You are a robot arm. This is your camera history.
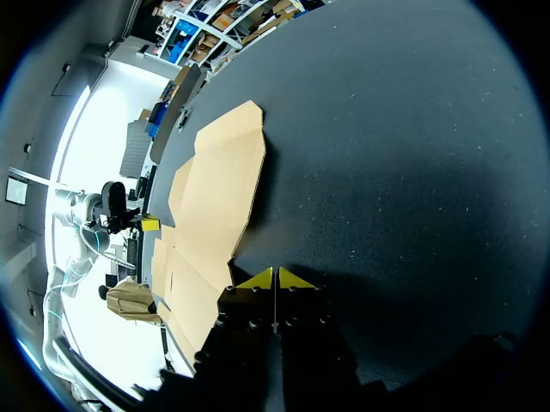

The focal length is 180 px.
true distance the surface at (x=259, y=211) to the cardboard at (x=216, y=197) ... 8.2 centimetres.
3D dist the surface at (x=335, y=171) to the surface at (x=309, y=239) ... 4.7 centimetres.
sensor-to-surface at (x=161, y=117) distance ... 164.0 centimetres.
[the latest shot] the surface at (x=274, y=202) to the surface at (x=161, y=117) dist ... 229.8 centimetres.
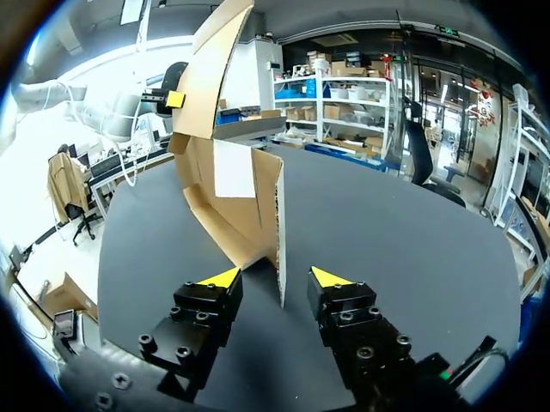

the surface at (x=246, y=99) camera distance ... 324.3 centimetres.
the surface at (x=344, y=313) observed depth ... 6.6 centimetres.
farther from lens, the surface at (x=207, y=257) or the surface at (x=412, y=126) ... The surface at (x=412, y=126).
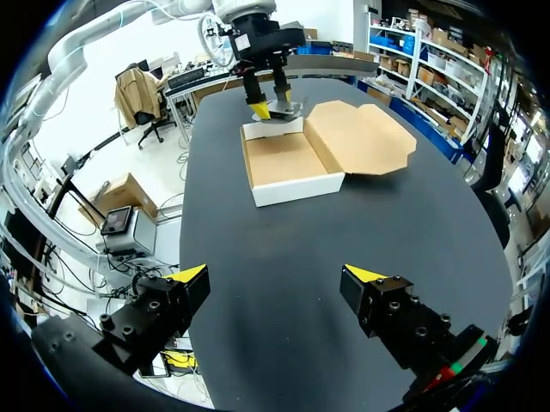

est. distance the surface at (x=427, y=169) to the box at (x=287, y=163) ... 34.7 centimetres.
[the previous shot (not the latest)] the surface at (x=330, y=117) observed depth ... 254.5 centimetres.
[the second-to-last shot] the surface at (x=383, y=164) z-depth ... 203.3 centimetres.
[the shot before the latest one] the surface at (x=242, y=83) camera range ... 305.2 centimetres.
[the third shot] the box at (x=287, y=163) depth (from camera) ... 34.0 centimetres.
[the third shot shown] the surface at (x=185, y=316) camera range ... 7.1 centimetres.
